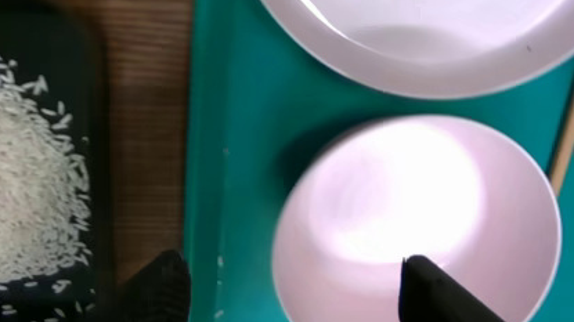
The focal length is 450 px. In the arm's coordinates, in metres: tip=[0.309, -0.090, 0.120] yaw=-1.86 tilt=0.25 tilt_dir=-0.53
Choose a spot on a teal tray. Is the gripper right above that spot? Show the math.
Teal tray: pixel (274, 105)
Where the gripper would land: (278, 130)
Error right in the picture ≈ -0.002 m
Error up in the picture ≈ 0.012 m
Picture right, in the arm's axes = (cos(yaw), sin(yaw)) = (cos(-1.86), sin(-1.86)) = (-0.285, -0.958)
Picture up, in the arm's axes = (-sin(yaw), cos(yaw)) = (0.958, -0.285)
Move = error right * picture right + error up * picture up = -0.002 * (-0.285, -0.958) + 0.012 * (0.958, -0.285) = (0.012, -0.002) m
New position = tip + move = (0.309, -0.090) + (0.012, -0.002) = (0.321, -0.092) m
Length of the move = sqrt(0.012^2 + (-0.002)^2) = 0.012 m
Lined up (within 0.02 m)? 0.012 < 0.02, so yes
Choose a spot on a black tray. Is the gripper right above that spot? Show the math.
Black tray: pixel (13, 24)
Where the gripper would land: (278, 130)
Error right in the picture ≈ -0.117 m
Error up in the picture ≈ 0.050 m
Picture right, in the arm's axes = (cos(yaw), sin(yaw)) = (cos(-1.86), sin(-1.86)) = (-0.285, -0.958)
Picture up, in the arm's axes = (-sin(yaw), cos(yaw)) = (0.958, -0.285)
Move = error right * picture right + error up * picture up = -0.117 * (-0.285, -0.958) + 0.050 * (0.958, -0.285) = (0.081, 0.098) m
New position = tip + move = (0.309, -0.090) + (0.081, 0.098) = (0.390, 0.008) m
Length of the move = sqrt(0.081^2 + 0.098^2) = 0.127 m
Lined up (within 0.02 m)? 0.127 >= 0.02, so no
